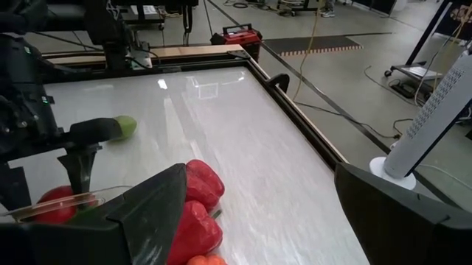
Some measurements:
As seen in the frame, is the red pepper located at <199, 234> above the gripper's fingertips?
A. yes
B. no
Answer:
B.
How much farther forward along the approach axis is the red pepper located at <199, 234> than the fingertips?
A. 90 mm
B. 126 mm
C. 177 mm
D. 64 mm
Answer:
B.
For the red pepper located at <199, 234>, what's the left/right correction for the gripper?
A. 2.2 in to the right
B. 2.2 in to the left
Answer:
B.
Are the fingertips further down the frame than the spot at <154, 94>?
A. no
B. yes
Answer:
B.
